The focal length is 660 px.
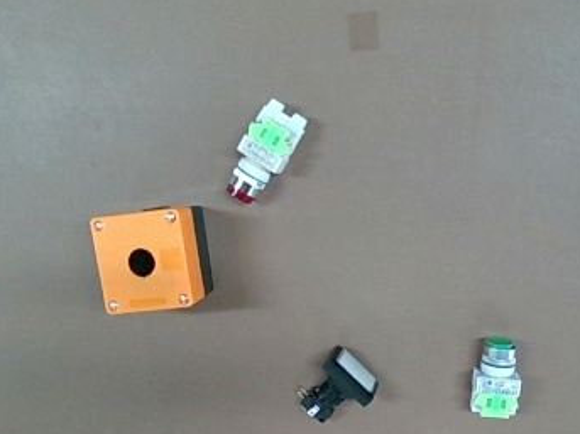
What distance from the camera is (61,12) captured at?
0.578 meters

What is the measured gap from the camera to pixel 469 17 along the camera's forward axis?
52.8 centimetres

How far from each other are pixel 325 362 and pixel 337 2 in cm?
29.7

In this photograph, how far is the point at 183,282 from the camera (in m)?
0.507

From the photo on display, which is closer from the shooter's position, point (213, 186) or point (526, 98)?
point (526, 98)

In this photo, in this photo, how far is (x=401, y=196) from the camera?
1.791ft

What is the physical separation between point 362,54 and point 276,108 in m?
0.082

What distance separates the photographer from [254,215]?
566 mm

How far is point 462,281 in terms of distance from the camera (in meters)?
0.543

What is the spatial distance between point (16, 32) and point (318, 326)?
1.153 ft

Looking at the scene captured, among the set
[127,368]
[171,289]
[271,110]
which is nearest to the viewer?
[171,289]

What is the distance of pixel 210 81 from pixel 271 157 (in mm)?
86

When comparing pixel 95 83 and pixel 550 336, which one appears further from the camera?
pixel 95 83

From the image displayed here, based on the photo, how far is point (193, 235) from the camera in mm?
533

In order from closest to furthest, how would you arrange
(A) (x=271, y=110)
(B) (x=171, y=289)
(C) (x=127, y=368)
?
(B) (x=171, y=289) → (A) (x=271, y=110) → (C) (x=127, y=368)

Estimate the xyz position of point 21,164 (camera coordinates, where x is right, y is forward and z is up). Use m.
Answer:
(-0.230, 0.594, 0.043)

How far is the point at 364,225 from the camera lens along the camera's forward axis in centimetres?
55.3

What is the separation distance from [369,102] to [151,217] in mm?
197

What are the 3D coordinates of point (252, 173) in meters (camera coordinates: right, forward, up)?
(-0.029, 0.538, 0.034)

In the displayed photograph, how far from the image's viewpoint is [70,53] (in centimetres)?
58.0

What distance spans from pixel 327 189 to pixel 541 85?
7.56 inches

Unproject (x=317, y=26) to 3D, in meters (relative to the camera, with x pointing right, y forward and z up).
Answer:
(0.023, 0.547, 0.152)
